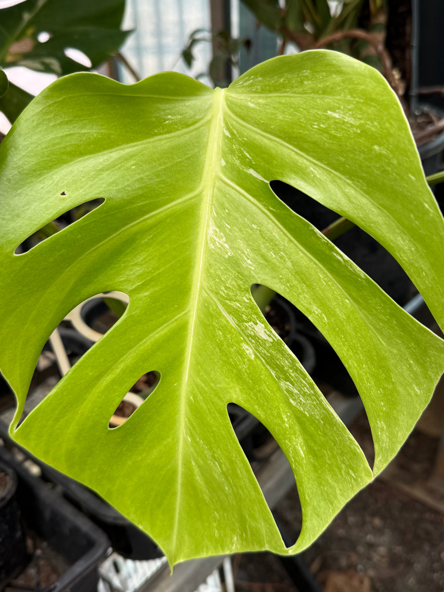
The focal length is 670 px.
Of the pair the spot at column 278, row 478 and the spot at column 223, row 463, the one farther out is the spot at column 278, row 478.
Of the pair the leaf midrib and the spot at column 33, row 30, the one farther out is the spot at column 33, row 30.
The camera sees the spot at column 320, row 61 at a depth of thirty-seven centimetres.
A string stretched from the spot at column 33, row 30 to the leaf midrib at column 196, row 276 would measure thirty-two centimetres.
